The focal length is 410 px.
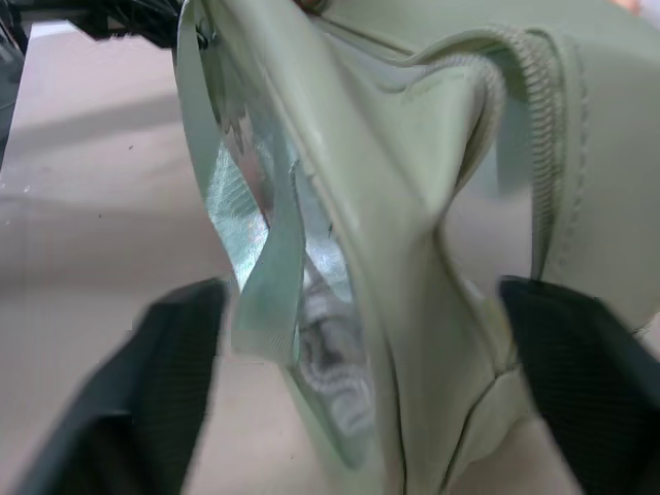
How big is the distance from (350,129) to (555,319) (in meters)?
0.052

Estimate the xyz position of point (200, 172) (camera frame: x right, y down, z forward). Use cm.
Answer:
(-5.9, -3.5, 19.4)

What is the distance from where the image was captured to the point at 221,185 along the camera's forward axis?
0.192 m

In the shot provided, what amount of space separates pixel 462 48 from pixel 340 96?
0.089 ft

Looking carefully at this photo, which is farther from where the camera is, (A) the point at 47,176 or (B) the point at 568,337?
(A) the point at 47,176

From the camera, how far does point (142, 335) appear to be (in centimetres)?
7.0

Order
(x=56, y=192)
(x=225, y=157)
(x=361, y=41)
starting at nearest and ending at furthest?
(x=361, y=41) < (x=225, y=157) < (x=56, y=192)

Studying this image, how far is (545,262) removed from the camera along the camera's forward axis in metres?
0.086

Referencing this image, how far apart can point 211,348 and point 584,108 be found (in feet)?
0.285

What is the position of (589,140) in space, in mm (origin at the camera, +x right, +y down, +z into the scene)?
(50, -20, 77)

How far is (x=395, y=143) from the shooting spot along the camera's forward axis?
8.0cm

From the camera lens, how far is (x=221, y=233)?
7.67 inches

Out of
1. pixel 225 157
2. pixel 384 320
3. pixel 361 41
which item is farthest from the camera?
pixel 225 157

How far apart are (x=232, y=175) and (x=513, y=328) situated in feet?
0.464

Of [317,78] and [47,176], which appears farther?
[47,176]

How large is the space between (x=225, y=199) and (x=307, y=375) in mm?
90

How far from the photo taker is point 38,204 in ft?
1.011

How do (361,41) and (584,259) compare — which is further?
(361,41)

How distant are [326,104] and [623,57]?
56 mm

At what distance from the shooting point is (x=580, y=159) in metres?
0.077

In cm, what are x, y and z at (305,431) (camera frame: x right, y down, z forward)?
(-0.8, 8.2, 18.1)

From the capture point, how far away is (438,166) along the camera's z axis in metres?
0.077

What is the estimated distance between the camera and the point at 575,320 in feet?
0.232
